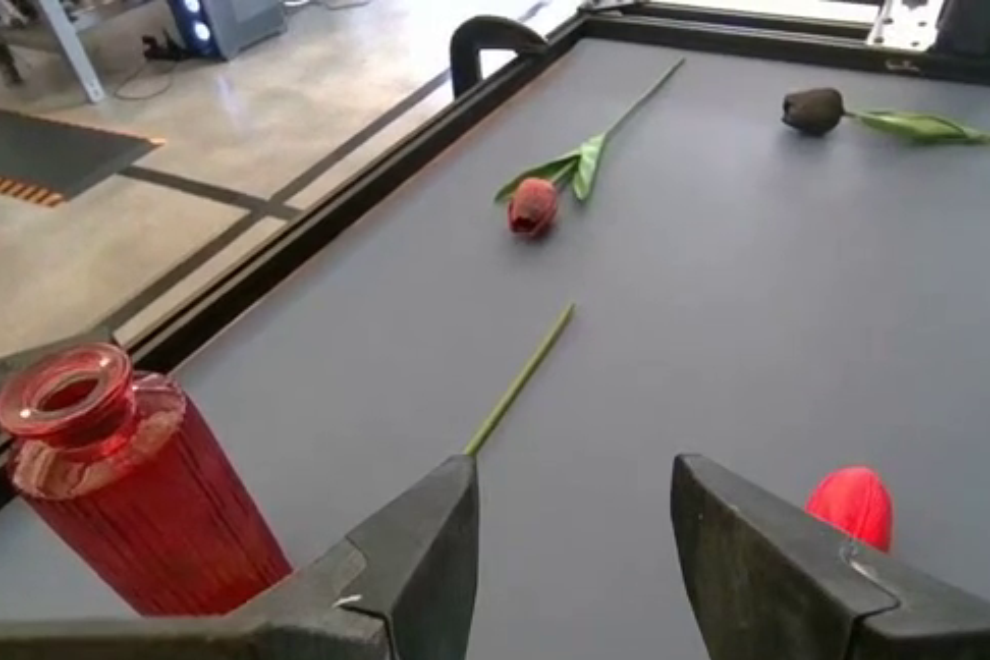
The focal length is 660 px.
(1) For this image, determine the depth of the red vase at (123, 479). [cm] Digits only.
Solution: 19.2
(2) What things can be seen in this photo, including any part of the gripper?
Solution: A red glass vase, artificial-looking tulips in red and dark colours, a green stem, a table with a dark edge, and two dark gripper fingers are in view.
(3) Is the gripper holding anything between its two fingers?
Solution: No, the gap is empty.
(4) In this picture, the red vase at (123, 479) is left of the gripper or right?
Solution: left
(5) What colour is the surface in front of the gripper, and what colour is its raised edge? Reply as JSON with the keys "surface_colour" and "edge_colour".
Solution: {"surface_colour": "grey", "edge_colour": "black"}
